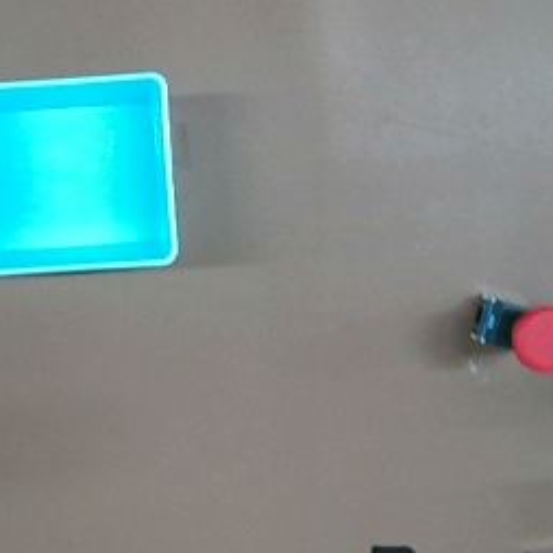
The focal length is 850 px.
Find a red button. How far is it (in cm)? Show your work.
Position in the image: (547, 338)
Endpoints: (546, 308), (546, 373)
Apparent span = 373 - 308 = 65 px
Real span ~ 3.7 cm
Distance = focal length * real span / apparent span = 850 * 3.7 / 65 = 48.4 cm
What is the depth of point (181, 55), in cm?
53.7
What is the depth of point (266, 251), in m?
0.547
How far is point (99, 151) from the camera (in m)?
0.542
